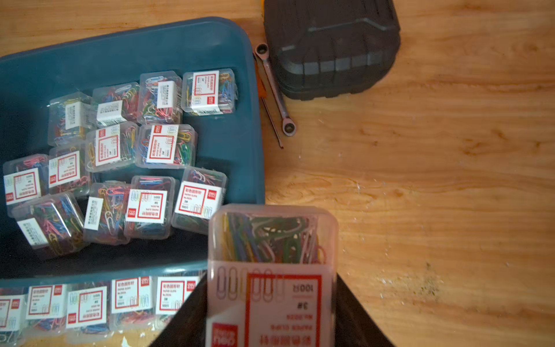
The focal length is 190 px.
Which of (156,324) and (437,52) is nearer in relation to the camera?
(156,324)

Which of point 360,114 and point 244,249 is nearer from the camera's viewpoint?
point 244,249

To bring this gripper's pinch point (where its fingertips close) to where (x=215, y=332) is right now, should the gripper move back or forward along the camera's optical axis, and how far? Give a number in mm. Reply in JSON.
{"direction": "back", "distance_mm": 23}

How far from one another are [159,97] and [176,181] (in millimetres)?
106

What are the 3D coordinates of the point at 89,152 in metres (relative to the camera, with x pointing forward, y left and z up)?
(0.252, 0.237, 0.020)

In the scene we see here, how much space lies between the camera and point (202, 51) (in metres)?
0.248

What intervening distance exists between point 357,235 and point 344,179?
64 millimetres

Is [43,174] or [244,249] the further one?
[43,174]

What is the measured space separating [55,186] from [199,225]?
19.7 centimetres

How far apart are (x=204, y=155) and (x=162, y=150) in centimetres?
5.0

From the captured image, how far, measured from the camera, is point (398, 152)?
24.4 centimetres

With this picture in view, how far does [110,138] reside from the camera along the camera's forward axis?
0.249 metres

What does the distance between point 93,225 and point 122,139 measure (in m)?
0.103

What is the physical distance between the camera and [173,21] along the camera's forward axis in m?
0.316

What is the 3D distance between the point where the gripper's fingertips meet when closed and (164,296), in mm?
189

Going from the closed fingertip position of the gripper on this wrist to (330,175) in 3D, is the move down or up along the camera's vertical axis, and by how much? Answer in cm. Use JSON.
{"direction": "up", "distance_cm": 4.4}

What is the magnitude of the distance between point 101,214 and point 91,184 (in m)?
0.040

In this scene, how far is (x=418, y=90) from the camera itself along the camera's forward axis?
10.07 inches

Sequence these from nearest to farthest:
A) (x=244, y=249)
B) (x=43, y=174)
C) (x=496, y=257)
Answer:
1. (x=244, y=249)
2. (x=496, y=257)
3. (x=43, y=174)

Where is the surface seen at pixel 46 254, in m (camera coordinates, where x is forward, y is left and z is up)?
(0.233, 0.271, -0.096)

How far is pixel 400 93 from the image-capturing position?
25.7 cm

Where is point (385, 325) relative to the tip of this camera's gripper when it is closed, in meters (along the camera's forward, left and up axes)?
(0.117, -0.124, -0.109)

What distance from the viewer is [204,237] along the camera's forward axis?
0.237m

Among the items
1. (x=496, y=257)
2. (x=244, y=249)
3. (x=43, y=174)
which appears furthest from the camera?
(x=43, y=174)

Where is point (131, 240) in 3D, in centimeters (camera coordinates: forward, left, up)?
(24.5, 17.6, -8.4)

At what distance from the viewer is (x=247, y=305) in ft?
0.236

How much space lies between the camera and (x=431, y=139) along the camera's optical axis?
9.57 inches
